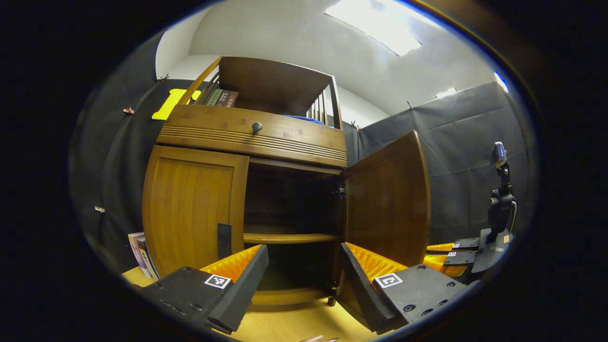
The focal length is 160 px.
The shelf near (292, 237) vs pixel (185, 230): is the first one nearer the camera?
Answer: No
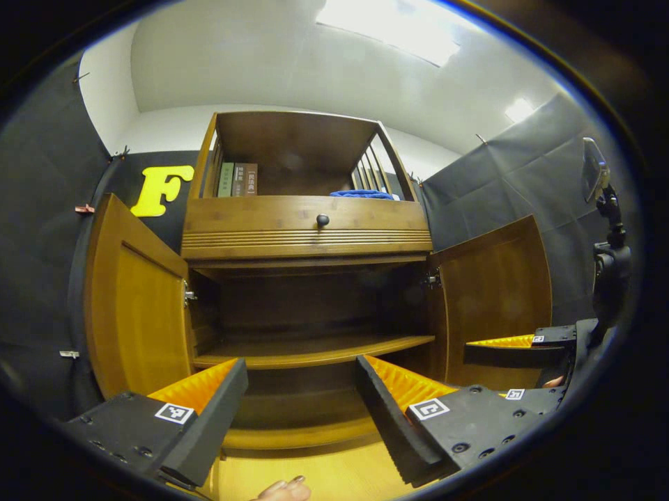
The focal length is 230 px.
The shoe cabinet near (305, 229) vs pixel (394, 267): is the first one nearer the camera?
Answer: Yes
